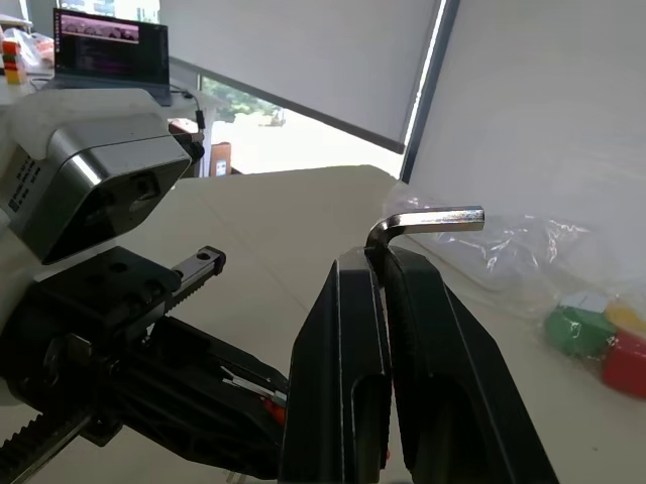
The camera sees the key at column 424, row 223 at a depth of 3.5in.
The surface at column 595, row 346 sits 15.3in from the camera.
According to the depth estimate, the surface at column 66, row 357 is 4.6in from the camera.
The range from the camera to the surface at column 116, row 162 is 4.0in.
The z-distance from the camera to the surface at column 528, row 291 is 18.6in.
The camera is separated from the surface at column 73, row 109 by 3.9in.
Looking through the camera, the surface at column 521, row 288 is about 18.8in away.
